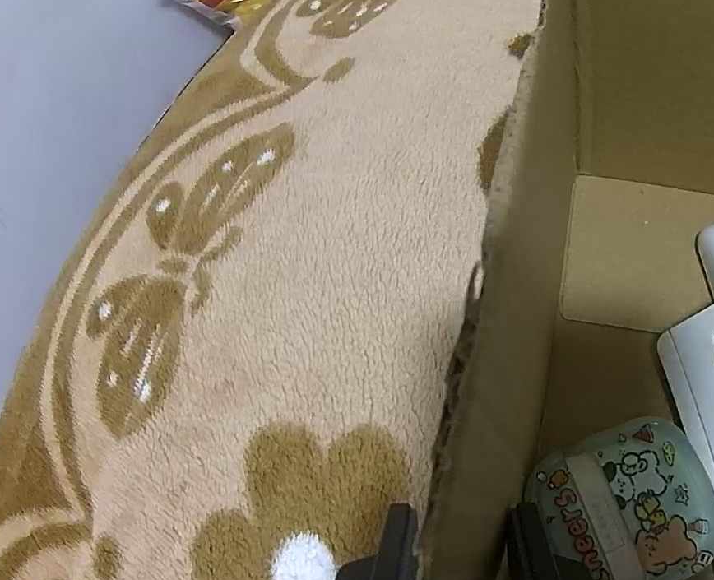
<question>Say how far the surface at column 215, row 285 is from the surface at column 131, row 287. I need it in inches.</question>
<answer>approx 3.1 inches</answer>
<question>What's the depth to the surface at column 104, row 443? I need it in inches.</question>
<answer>Around 9.8 inches.</answer>
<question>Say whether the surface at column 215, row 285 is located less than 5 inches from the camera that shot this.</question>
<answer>no</answer>
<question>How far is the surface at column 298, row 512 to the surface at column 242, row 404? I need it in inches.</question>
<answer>It's about 2.2 inches.</answer>
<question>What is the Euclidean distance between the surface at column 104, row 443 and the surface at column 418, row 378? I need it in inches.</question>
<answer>Around 7.2 inches.</answer>
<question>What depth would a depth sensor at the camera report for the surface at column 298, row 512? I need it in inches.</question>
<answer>Approximately 7.1 inches.</answer>
